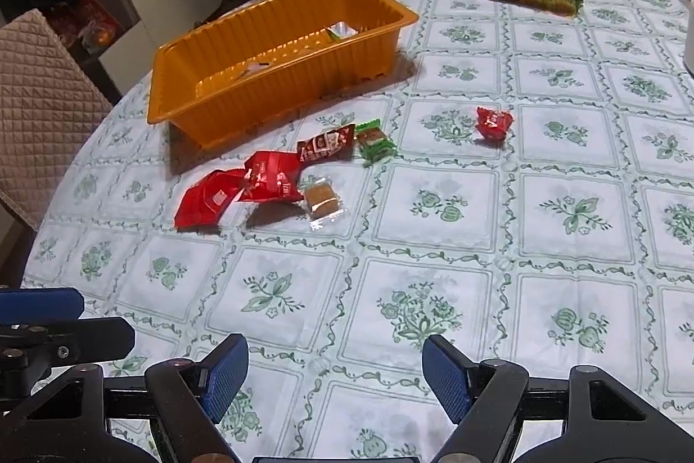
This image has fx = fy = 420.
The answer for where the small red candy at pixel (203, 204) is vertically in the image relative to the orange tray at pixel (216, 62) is down.
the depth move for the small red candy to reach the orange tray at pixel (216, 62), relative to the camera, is farther
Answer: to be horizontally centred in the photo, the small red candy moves right.
